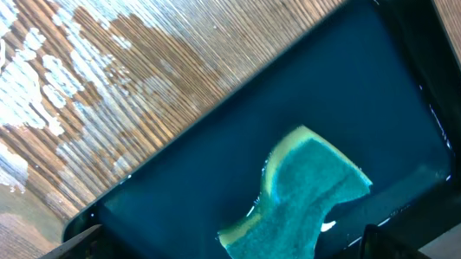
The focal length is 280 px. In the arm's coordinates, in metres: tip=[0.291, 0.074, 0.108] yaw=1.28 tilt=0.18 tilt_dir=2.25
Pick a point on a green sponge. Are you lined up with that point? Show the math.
Green sponge: pixel (314, 179)
Spot straight below the gripper: (218, 138)
Gap right in the image ≈ 0.064 m
Gap up in the image ≈ -0.023 m
Image right, in the arm's axes = (cos(yaw), sin(yaw)) = (cos(1.28), sin(1.28)) = (0.287, 0.958)
Image up, in the arm's axes = (-sin(yaw), cos(yaw)) = (-0.958, 0.287)
Move = gap right × image right + gap up × image up = 0.064 × (0.287, 0.958) + (-0.023) × (-0.958, 0.287) = (0.040, 0.055) m
Goal = tip + move = (0.291, 0.074) + (0.040, 0.055) = (0.331, 0.129) m
Length of the move = √(0.040² + 0.055²) = 0.068 m
Lined up (within 0.02 m)? 0.068 ≥ 0.02, so no
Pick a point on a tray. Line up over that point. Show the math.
Tray: pixel (366, 82)
Spot straight below the gripper: (218, 138)
Gap right in the image ≈ 0.107 m
Gap up in the image ≈ 0.040 m
Image right, in the arm's axes = (cos(yaw), sin(yaw)) = (cos(1.28), sin(1.28)) = (0.287, 0.958)
Image up, in the arm's axes = (-sin(yaw), cos(yaw)) = (-0.958, 0.287)
Move = gap right × image right + gap up × image up = 0.107 × (0.287, 0.958) + 0.040 × (-0.958, 0.287) = (-0.008, 0.114) m
Goal = tip + move = (0.291, 0.074) + (-0.008, 0.114) = (0.283, 0.188) m
Length of the move = √((-0.008)² + 0.114²) = 0.114 m
Already lined up (within 0.02 m)? 0.114 ≥ 0.02, so no
